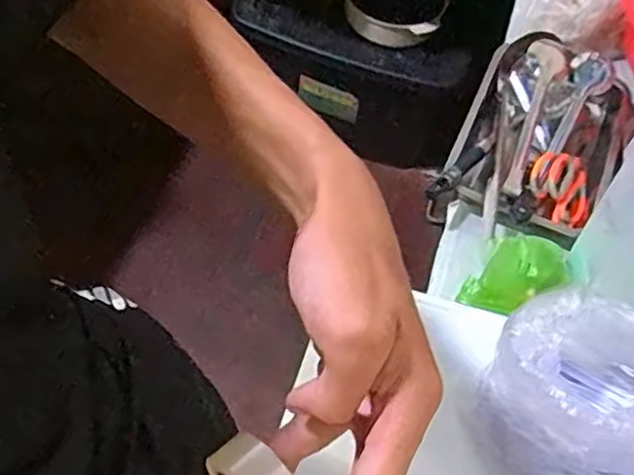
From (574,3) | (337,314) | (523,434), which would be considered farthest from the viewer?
(574,3)

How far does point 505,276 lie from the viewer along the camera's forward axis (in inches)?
25.47

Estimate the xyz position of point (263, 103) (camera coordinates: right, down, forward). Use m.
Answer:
(-0.025, -0.063, 0.321)

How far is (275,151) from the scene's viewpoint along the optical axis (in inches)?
12.29

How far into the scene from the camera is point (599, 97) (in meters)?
0.973

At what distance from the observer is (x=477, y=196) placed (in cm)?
85.6

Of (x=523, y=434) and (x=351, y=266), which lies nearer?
(x=351, y=266)

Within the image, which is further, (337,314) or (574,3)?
(574,3)

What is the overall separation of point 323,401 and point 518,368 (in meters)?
0.270

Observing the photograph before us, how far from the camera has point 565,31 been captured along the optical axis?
101.4 cm

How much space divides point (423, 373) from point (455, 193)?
0.630 m

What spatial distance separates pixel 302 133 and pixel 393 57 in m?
1.276

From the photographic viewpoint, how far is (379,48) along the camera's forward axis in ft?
4.975

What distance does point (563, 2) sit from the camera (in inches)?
40.04

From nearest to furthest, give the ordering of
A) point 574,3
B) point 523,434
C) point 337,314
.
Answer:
point 337,314 < point 523,434 < point 574,3

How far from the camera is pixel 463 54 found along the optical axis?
57.65 inches

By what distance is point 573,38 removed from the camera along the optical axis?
39.38 inches

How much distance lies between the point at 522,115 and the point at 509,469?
578 mm

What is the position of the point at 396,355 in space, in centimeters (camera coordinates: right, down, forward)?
(3.2, 4.7, 25.7)

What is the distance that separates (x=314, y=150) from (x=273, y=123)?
32 millimetres

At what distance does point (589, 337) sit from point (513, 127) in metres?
0.473

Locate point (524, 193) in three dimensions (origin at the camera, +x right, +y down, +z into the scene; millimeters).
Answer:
(264, -56, 835)

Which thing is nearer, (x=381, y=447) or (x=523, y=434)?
(x=381, y=447)
